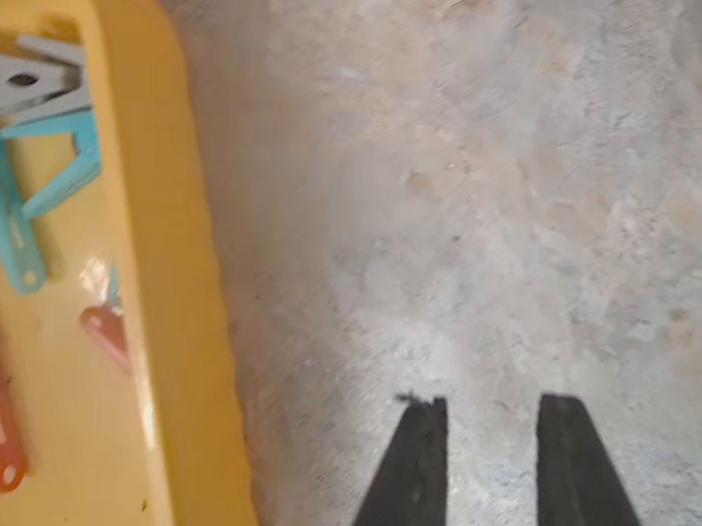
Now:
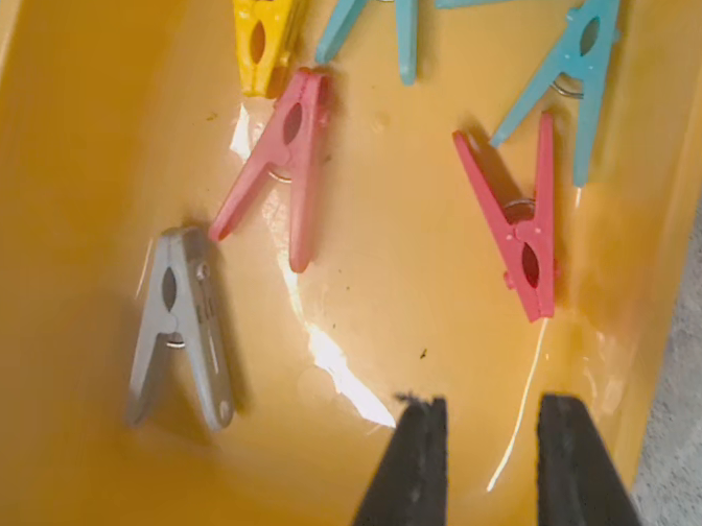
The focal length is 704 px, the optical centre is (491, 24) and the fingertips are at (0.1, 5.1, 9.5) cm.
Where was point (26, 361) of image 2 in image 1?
out of view
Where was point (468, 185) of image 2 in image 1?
[105, 356]
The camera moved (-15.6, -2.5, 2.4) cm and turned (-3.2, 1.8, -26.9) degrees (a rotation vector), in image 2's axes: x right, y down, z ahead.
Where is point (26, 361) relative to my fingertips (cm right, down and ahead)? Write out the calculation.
Match in image 1: out of view, so can't triangulate
Depth by eye ~ 18.3 cm
Right of the camera ~ -12.1 cm
Down from the camera ~ 8.1 cm
From the fingertips = (right, down, depth) - fingertips = (-12.1, 8.1, 18.3) - (0.1, 5.1, 9.5) = (-12.2, 3.0, 8.8) cm
Between the fingers? no
